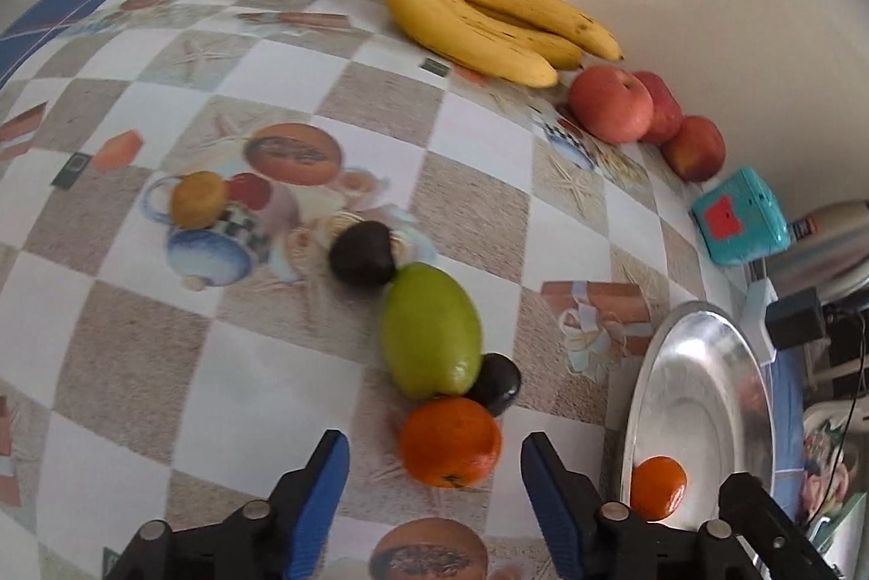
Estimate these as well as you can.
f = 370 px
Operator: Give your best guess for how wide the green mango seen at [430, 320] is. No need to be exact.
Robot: 4 centimeters.
